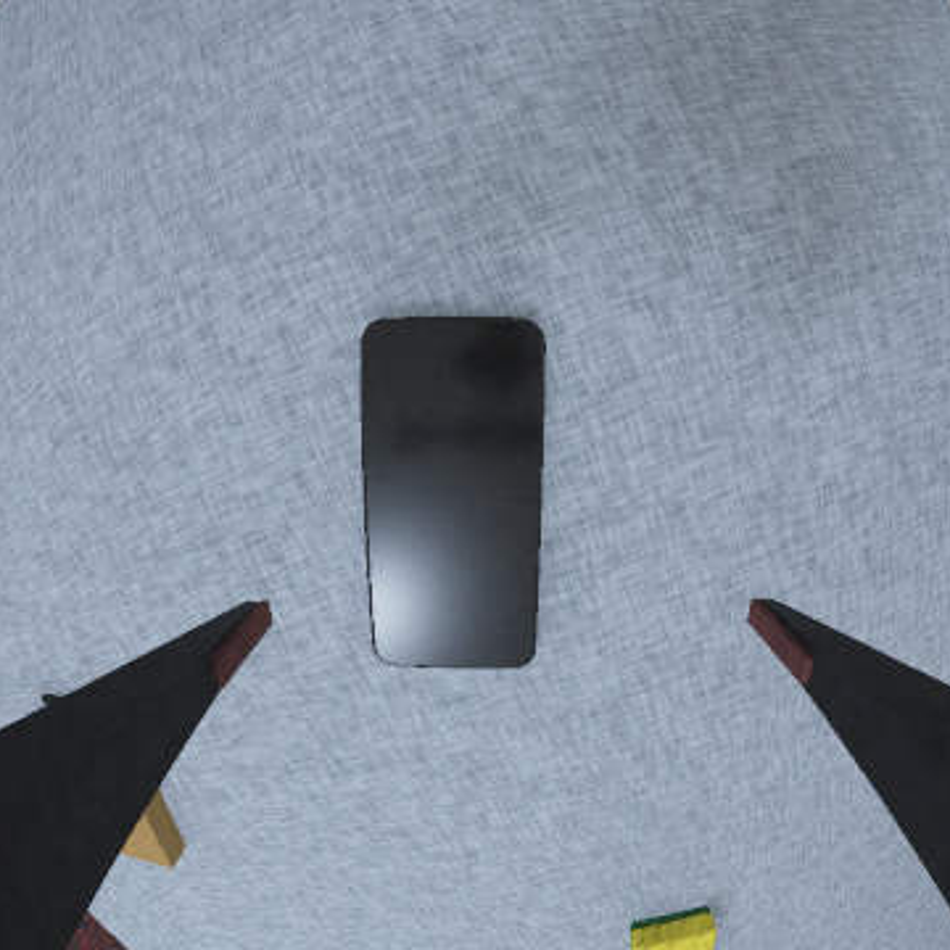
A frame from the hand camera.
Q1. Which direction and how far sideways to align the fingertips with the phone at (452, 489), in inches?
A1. Left by 0.8 in

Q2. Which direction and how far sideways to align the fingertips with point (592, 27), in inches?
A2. Right by 1.5 in

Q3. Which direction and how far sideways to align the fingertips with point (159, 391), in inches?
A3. Left by 6.1 in

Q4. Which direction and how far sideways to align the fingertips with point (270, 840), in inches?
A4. Left by 5.5 in

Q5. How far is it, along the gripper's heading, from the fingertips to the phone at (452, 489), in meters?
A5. 0.107 m

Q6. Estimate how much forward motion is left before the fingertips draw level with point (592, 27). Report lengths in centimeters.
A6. 12.0 cm

